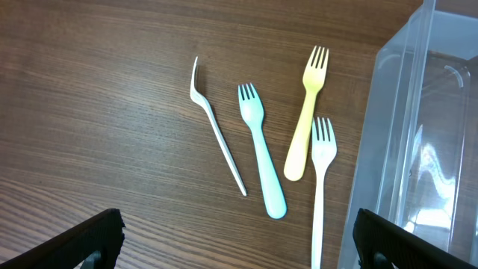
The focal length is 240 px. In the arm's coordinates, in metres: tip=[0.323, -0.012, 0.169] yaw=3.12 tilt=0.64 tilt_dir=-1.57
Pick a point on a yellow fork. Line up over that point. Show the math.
Yellow fork: pixel (316, 69)
Going straight down, the gripper lands at: (241, 194)
Gap right in the picture: about 0.089 m
Gap up in the picture: about 0.146 m
Picture right, in the arm's axes = (cos(yaw), sin(yaw)) = (cos(3.12), sin(3.12)) = (-1.000, 0.022)
Picture up, in the arm's axes = (-sin(yaw), cos(yaw)) = (-0.022, -1.000)
Move = gap right * picture right + gap up * picture up = 0.089 * (-1.000, 0.022) + 0.146 * (-0.022, -1.000) = (-0.092, -0.144) m
New position = tip + move = (0.323, -0.012) + (-0.092, -0.144) = (0.231, -0.156) m
Distance to move = sqrt((-0.092)^2 + (-0.144)^2) = 0.171 m
Lined up already (within 0.02 m)? 0.171 >= 0.02, so no
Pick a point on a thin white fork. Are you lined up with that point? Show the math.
Thin white fork: pixel (324, 144)
Going straight down, the gripper lands at: (241, 194)
Gap right in the picture: about 0.091 m
Gap up in the picture: about 0.055 m
Picture right, in the arm's axes = (cos(yaw), sin(yaw)) = (cos(3.12), sin(3.12)) = (-1.000, 0.022)
Picture up, in the arm's axes = (-sin(yaw), cos(yaw)) = (-0.022, -1.000)
Move = gap right * picture right + gap up * picture up = 0.091 * (-1.000, 0.022) + 0.055 * (-0.022, -1.000) = (-0.092, -0.053) m
New position = tip + move = (0.323, -0.012) + (-0.092, -0.053) = (0.231, -0.065) m
Distance to move = sqrt((-0.092)^2 + (-0.053)^2) = 0.106 m
Lined up (within 0.02 m)? 0.106 >= 0.02, so no
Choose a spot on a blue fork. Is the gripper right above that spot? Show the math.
Blue fork: pixel (249, 100)
Going straight down, the gripper lands at: (241, 194)
Gap right in the picture: about 0.010 m
Gap up in the picture: about 0.105 m
Picture right, in the arm's axes = (cos(yaw), sin(yaw)) = (cos(3.12), sin(3.12)) = (-1.000, 0.022)
Picture up, in the arm's axes = (-sin(yaw), cos(yaw)) = (-0.022, -1.000)
Move = gap right * picture right + gap up * picture up = 0.010 * (-1.000, 0.022) + 0.105 * (-0.022, -1.000) = (-0.012, -0.105) m
New position = tip + move = (0.323, -0.012) + (-0.012, -0.105) = (0.311, -0.117) m
Distance to move = sqrt((-0.012)^2 + (-0.105)^2) = 0.106 m
Lined up (within 0.02 m)? 0.106 >= 0.02, so no
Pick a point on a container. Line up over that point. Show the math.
Container: pixel (415, 179)
Going straight down, the gripper lands at: (241, 194)
Gap right in the picture: about 0.196 m
Gap up in the picture: about 0.018 m
Picture right, in the arm's axes = (cos(yaw), sin(yaw)) = (cos(3.12), sin(3.12)) = (-1.000, 0.022)
Picture up, in the arm's axes = (-sin(yaw), cos(yaw)) = (-0.022, -1.000)
Move = gap right * picture right + gap up * picture up = 0.196 * (-1.000, 0.022) + 0.018 * (-0.022, -1.000) = (-0.196, -0.014) m
New position = tip + move = (0.323, -0.012) + (-0.196, -0.014) = (0.127, -0.026) m
Distance to move = sqrt((-0.196)^2 + (-0.014)^2) = 0.196 m
Lined up already (within 0.02 m)? 0.196 >= 0.02, so no
